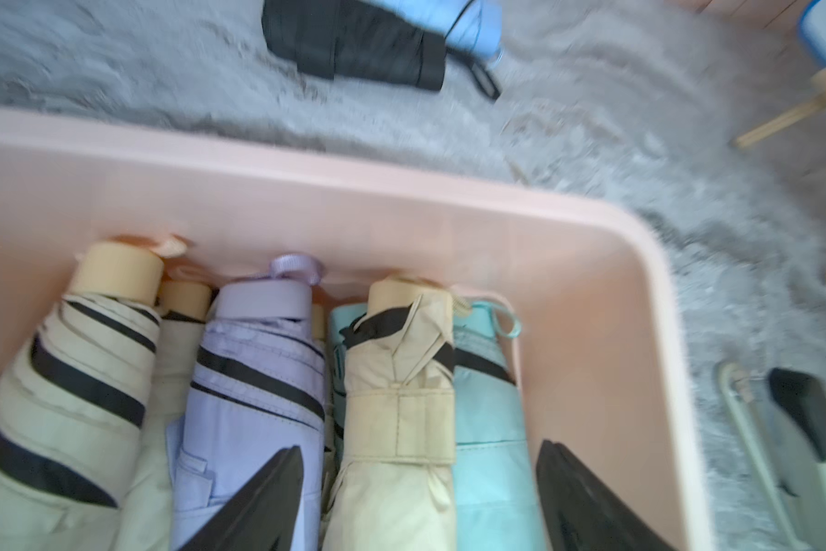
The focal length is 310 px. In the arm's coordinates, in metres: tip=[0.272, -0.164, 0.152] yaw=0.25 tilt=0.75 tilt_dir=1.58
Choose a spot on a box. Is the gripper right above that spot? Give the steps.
Box: at (84, 180)
Going straight down, the gripper lands at: (398, 428)
Error right in the image ~ -0.116 m
Error up in the image ~ 0.084 m
Image right, in the arm's axes = (cos(yaw), sin(yaw)) = (cos(0.25), sin(0.25)) = (0.969, 0.247)
Image up, in the arm's axes = (-sin(yaw), cos(yaw)) = (-0.247, 0.969)
Move = error right * image right + error up * image up = -0.116 * (0.969, 0.247) + 0.084 * (-0.247, 0.969) = (-0.133, 0.053) m
New position = tip + move = (0.272, -0.164) + (-0.133, 0.053) = (0.139, -0.111) m
Distance to move = sqrt((-0.133)**2 + 0.053**2) = 0.143 m
Lined up (within 0.02 m)? 0.143 >= 0.02, so no
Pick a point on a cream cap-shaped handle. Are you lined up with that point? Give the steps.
Cream cap-shaped handle: at (118, 270)
Going straight down, the gripper lands at: (398, 428)
Error right in the image ~ -0.124 m
Error up in the image ~ 0.064 m
Image right, in the arm's axes = (cos(yaw), sin(yaw)) = (cos(0.25), sin(0.25)) = (0.969, 0.247)
Image up, in the arm's axes = (-sin(yaw), cos(yaw)) = (-0.247, 0.969)
Move = error right * image right + error up * image up = -0.124 * (0.969, 0.247) + 0.064 * (-0.247, 0.969) = (-0.136, 0.031) m
New position = tip + move = (0.272, -0.164) + (-0.136, 0.031) = (0.136, -0.133) m
Distance to move = sqrt((-0.136)**2 + 0.031**2) = 0.139 m
Lined up (within 0.02 m)? 0.139 >= 0.02, so no
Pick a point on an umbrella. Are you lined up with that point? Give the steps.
Umbrella: at (393, 488)
Going straight down, the gripper lands at: (398, 428)
Error right in the image ~ -0.002 m
Error up in the image ~ -0.023 m
Image right, in the arm's axes = (cos(yaw), sin(yaw)) = (cos(0.25), sin(0.25)) = (0.969, 0.247)
Image up, in the arm's axes = (-sin(yaw), cos(yaw)) = (-0.247, 0.969)
Move = error right * image right + error up * image up = -0.002 * (0.969, 0.247) + (-0.023) * (-0.247, 0.969) = (0.004, -0.023) m
New position = tip + move = (0.272, -0.164) + (0.004, -0.023) = (0.276, -0.187) m
Distance to move = sqrt(0.004**2 + (-0.023)**2) = 0.023 m
Lined up (within 0.02 m)? 0.023 >= 0.02, so no
